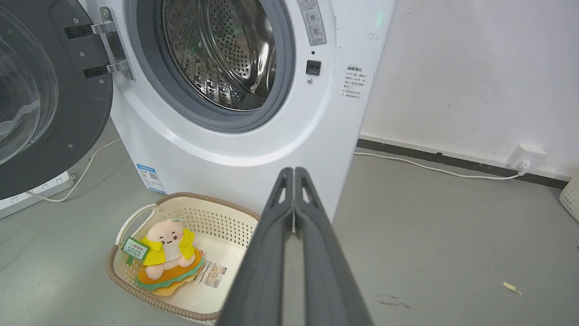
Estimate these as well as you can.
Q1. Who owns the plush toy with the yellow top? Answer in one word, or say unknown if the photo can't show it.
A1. Unknown

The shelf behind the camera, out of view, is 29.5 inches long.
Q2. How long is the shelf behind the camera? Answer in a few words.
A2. 29.5 inches

Q3. The point at (x=56, y=85): less than 10 in from camera?
A3. No

Q4. I'd like the distance from the camera to the point at (x=43, y=67).
A4. ~14.3 in

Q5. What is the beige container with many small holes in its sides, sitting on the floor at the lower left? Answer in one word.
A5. Basket

Q6. is the point at (x=191, y=277) more distant from the lens than the door at (x=40, y=104)
A6. Yes

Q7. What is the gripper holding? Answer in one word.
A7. Nothing

